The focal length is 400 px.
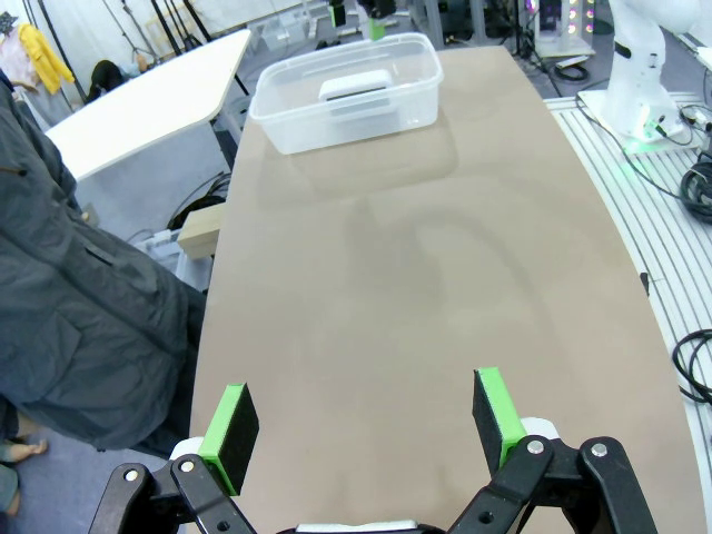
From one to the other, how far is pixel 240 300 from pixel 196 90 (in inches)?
30.60

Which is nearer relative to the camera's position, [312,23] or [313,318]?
[313,318]

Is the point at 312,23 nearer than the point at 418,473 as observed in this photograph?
No

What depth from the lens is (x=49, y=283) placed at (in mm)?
418

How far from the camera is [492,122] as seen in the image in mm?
644

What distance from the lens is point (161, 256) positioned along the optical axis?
1.87 m

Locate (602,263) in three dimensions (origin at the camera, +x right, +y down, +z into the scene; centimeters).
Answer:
(31.6, -1.4, 46.0)

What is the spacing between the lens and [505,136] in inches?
24.44

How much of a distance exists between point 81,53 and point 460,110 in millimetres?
4091

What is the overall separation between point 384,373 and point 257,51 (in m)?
3.53

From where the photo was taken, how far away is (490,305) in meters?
0.47

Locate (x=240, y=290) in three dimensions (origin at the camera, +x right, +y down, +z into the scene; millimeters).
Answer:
(-170, 24, 566)

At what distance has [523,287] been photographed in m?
0.47

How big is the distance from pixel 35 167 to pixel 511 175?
69.1 cm

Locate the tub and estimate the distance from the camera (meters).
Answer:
(335, 128), 0.650 meters

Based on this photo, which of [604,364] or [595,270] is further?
[595,270]

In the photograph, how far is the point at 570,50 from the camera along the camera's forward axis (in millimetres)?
2181

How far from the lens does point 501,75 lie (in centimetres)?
71.9
